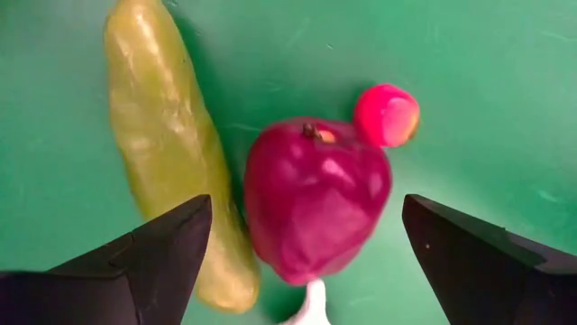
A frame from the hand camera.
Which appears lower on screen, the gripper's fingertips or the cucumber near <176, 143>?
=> the gripper's fingertips
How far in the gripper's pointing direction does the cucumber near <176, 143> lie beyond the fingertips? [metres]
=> about 0.025 metres
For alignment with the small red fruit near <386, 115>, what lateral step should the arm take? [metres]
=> right 0.038 metres
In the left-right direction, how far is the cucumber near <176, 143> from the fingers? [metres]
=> left 0.059 metres
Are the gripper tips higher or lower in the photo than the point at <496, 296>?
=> higher
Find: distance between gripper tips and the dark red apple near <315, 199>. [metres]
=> about 0.007 metres
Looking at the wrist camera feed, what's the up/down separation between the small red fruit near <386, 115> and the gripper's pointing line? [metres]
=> up 0.026 metres
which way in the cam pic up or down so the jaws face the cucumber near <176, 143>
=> up
